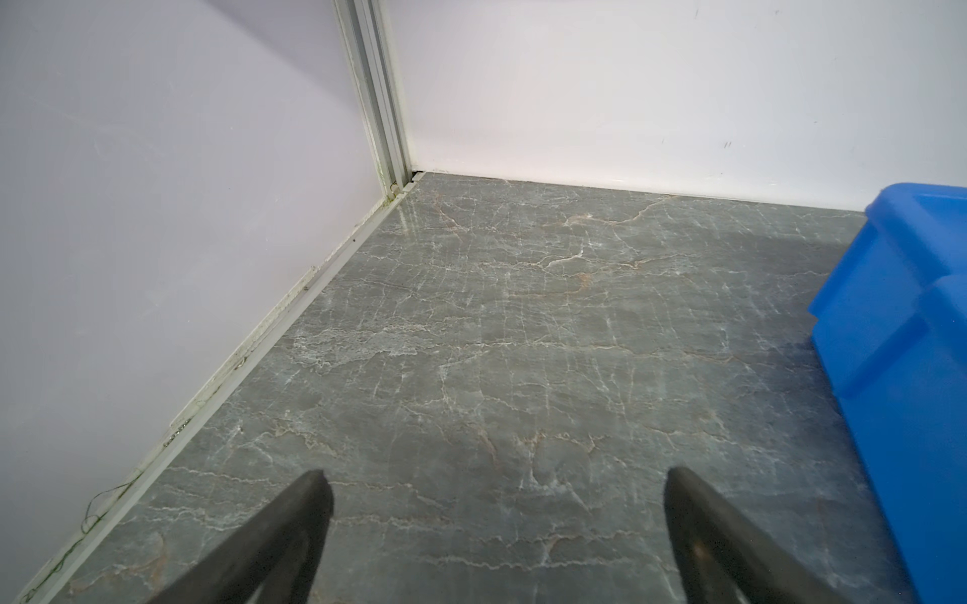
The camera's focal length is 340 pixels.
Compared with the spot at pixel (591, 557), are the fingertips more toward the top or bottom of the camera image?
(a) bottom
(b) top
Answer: b
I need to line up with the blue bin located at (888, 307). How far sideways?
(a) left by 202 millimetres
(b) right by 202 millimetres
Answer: b
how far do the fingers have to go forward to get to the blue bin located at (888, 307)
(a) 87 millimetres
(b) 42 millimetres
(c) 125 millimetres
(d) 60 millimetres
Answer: a
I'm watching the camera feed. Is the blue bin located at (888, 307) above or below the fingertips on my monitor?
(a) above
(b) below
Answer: a
